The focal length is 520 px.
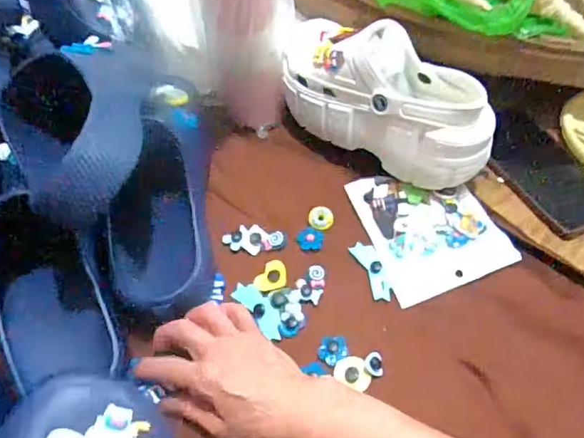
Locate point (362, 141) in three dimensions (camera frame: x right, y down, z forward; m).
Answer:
(0.070, -0.077, 0.510)

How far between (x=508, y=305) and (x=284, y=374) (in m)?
0.199

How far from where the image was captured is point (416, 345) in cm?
43.0

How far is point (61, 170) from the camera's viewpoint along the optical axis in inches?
17.38

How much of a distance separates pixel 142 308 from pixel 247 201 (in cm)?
15.1

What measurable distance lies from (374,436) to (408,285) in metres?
0.145

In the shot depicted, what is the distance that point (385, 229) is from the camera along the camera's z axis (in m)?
0.486

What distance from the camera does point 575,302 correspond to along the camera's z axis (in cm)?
41.8

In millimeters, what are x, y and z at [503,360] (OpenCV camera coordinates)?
(171, 114, 405)

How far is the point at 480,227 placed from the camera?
0.469 metres

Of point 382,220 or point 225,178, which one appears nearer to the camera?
point 382,220

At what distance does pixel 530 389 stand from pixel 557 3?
0.369 m

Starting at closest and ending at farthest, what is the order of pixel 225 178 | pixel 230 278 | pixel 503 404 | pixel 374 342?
pixel 503 404 < pixel 374 342 < pixel 230 278 < pixel 225 178

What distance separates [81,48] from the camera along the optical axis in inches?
17.72

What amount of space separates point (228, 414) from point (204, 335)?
6.9 cm

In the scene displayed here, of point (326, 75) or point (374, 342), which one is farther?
point (326, 75)

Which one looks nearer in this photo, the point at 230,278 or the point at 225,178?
the point at 230,278

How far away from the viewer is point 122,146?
0.452 m

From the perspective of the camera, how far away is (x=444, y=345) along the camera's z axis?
423 millimetres

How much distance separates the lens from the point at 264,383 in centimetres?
38.0

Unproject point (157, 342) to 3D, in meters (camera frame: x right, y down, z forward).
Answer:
(-0.109, 0.100, 0.427)

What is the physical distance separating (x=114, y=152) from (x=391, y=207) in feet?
0.835

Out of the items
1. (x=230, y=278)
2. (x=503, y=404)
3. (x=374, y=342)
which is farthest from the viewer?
(x=230, y=278)
